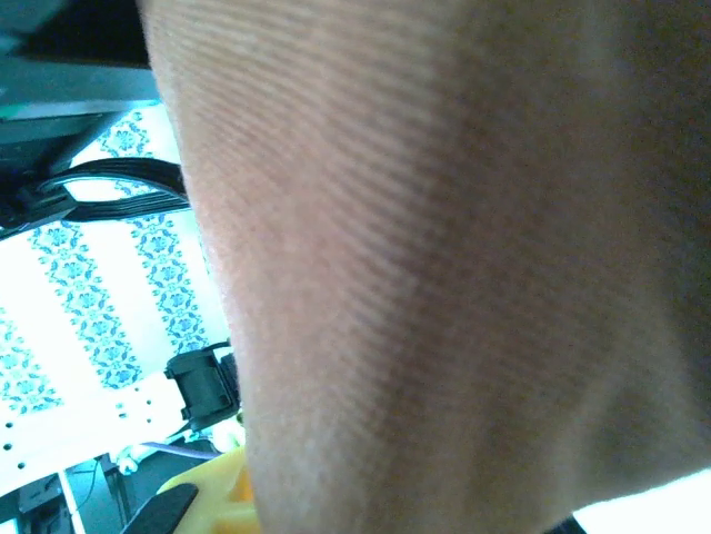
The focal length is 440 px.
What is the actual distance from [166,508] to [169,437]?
45.0 centimetres

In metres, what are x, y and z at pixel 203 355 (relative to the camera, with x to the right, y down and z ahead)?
(-0.188, 0.103, 0.539)

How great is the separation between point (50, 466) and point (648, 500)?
0.422m

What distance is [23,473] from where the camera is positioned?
0.345 metres

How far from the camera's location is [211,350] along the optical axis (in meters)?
0.555

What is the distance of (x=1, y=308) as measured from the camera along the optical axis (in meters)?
0.642

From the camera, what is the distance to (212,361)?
544 mm

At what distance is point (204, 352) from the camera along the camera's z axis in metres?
0.548

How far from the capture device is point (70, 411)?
1.281 ft

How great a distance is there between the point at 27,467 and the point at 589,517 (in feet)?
1.322

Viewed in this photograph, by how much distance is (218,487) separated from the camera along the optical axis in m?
0.063

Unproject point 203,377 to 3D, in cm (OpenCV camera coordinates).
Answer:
(-18.0, 12.5, 51.7)

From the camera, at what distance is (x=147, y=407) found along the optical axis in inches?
17.53

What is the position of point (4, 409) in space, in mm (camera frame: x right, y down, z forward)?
(-559, 220, 689)

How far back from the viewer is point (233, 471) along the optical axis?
0.068 meters
